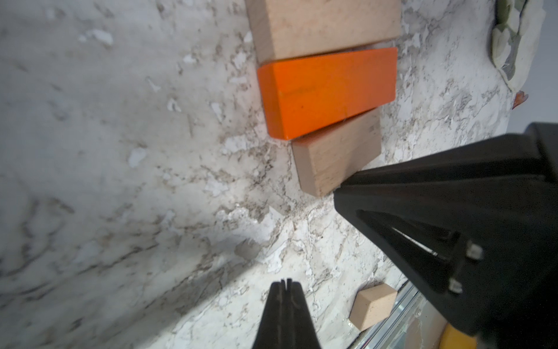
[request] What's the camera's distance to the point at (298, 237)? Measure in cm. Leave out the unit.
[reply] 12.4
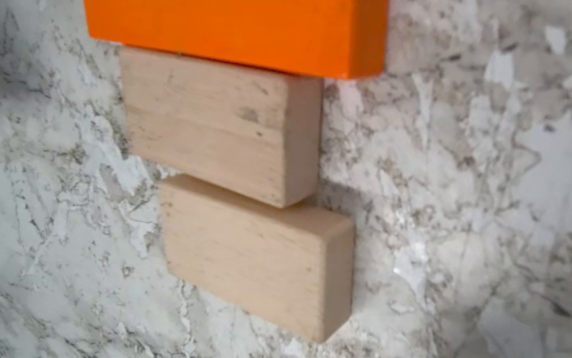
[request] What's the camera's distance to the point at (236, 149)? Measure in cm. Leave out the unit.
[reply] 10.9
